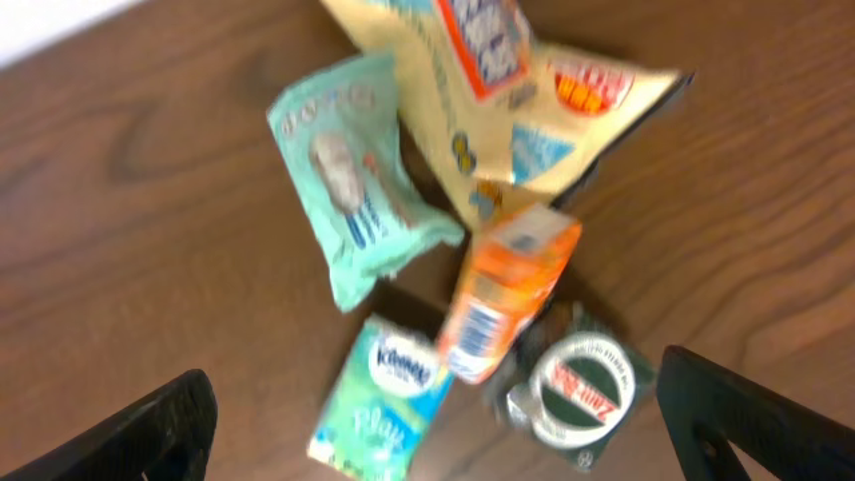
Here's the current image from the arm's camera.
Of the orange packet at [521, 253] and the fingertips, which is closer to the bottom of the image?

the fingertips

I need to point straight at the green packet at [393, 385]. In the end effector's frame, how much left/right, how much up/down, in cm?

1.6 to the left and 8.4 down

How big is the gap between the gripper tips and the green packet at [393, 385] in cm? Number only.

12.6

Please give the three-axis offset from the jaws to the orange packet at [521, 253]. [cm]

3.5 to the right, 0.1 up and 7.0 forward

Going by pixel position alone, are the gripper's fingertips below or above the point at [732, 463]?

above

